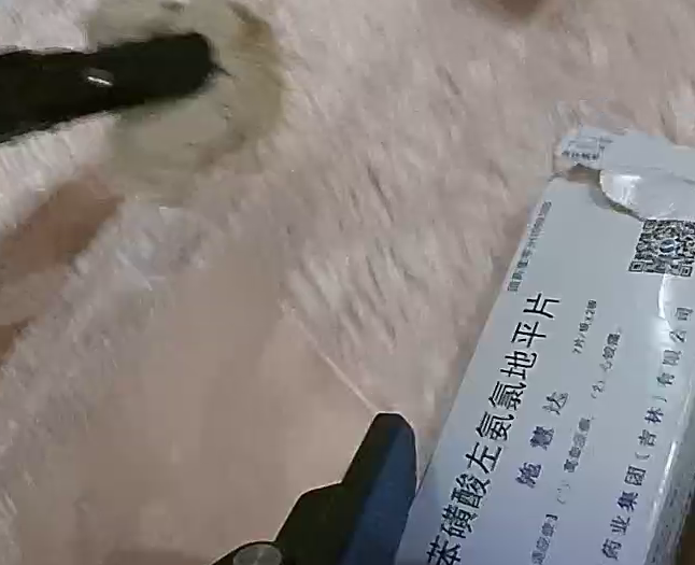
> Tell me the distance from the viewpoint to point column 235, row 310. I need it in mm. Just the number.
198
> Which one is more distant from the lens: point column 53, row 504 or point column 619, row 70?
point column 53, row 504
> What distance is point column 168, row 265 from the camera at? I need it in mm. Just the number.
230
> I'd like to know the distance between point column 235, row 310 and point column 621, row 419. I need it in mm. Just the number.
127
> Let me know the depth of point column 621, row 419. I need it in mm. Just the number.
97
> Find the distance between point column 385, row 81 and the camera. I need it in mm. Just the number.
216
